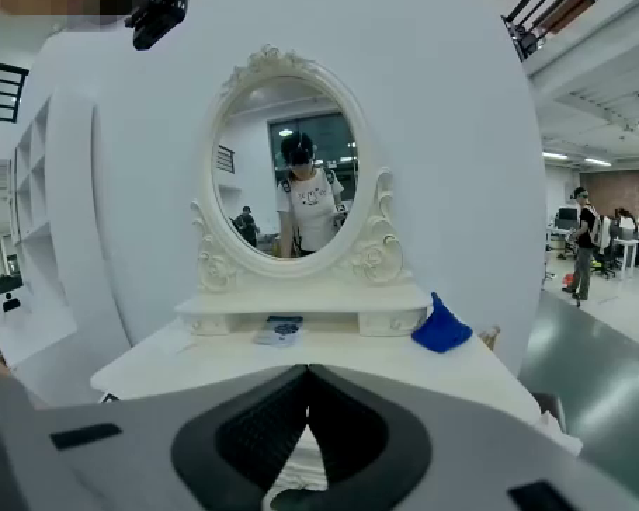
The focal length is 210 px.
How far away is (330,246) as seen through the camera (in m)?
0.610

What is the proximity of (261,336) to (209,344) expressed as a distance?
0.153 m

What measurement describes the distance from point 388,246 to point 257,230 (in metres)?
0.394

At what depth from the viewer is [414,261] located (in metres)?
0.592

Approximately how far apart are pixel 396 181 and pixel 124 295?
1.257 meters

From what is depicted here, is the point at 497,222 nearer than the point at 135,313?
Yes

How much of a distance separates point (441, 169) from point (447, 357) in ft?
1.607

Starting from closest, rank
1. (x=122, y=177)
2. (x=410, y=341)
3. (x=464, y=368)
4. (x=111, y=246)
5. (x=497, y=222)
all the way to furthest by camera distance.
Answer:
(x=464, y=368), (x=410, y=341), (x=497, y=222), (x=122, y=177), (x=111, y=246)

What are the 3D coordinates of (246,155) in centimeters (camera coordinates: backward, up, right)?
(-60.4, 31.5, -22.5)

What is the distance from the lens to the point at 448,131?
517 millimetres

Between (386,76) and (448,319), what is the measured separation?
672 mm

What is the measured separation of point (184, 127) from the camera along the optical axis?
0.602 metres

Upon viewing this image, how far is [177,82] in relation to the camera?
22.43 inches

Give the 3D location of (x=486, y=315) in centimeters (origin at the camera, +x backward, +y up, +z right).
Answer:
(-59.5, -19.5, 55.7)

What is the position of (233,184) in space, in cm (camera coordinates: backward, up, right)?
(-62.6, 22.7, -27.1)

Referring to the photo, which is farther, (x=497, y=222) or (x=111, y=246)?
(x=111, y=246)

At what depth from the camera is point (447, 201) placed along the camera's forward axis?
55.4cm

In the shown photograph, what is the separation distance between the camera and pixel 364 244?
59.0cm

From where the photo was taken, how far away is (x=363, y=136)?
53.4cm

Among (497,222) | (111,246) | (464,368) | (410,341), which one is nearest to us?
(464,368)

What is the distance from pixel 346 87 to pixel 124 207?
3.199ft

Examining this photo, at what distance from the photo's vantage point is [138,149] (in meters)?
0.643

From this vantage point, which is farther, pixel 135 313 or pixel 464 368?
pixel 135 313
